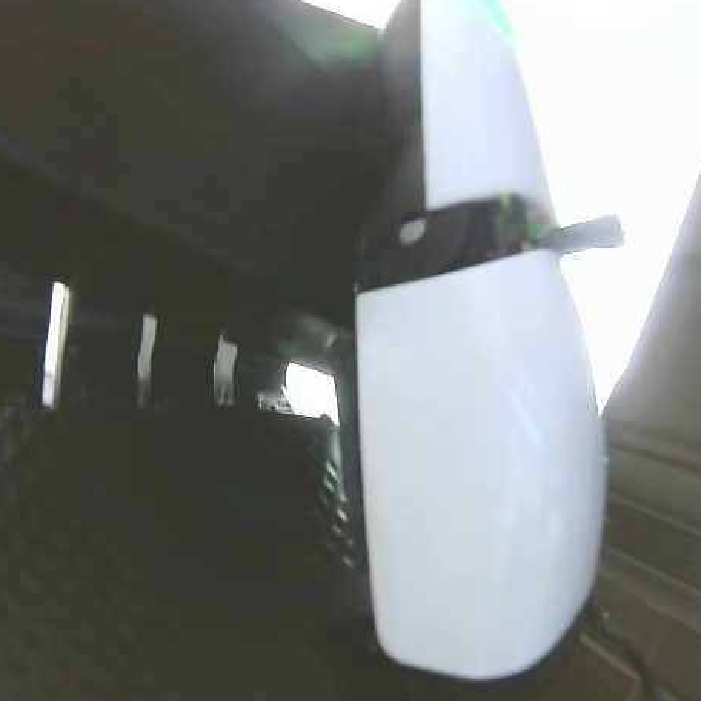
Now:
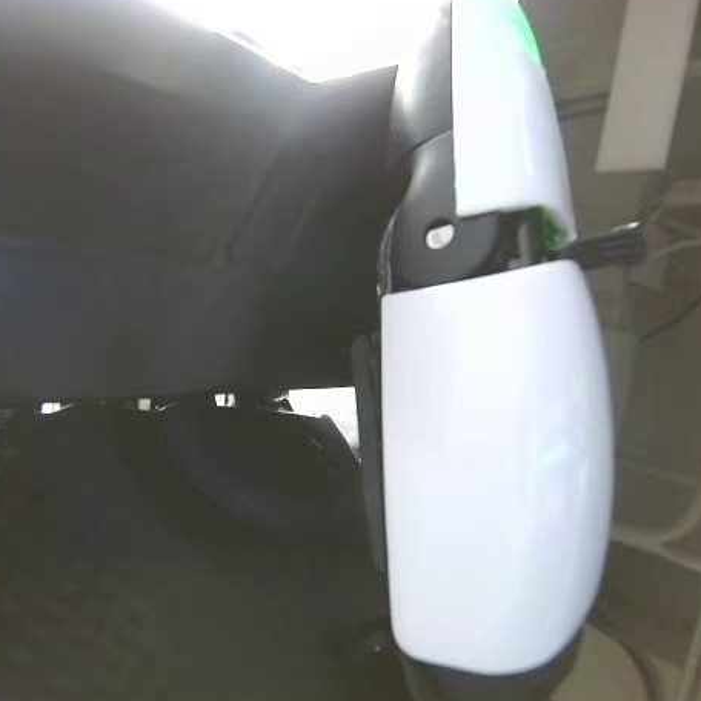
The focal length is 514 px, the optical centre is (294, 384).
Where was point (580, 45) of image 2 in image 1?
out of view
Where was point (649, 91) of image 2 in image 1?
out of view
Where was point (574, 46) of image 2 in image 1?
out of view
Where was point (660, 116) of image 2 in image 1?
out of view
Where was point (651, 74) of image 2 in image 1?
out of view
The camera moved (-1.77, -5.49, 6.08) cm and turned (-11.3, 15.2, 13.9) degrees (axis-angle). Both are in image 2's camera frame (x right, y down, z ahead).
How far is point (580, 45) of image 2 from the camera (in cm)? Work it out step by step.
Match in image 1: out of view, so can't triangulate
Depth ≈ 156.3 cm
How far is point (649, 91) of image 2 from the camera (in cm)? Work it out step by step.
Match in image 1: out of view, so can't triangulate
Depth ≈ 155.3 cm
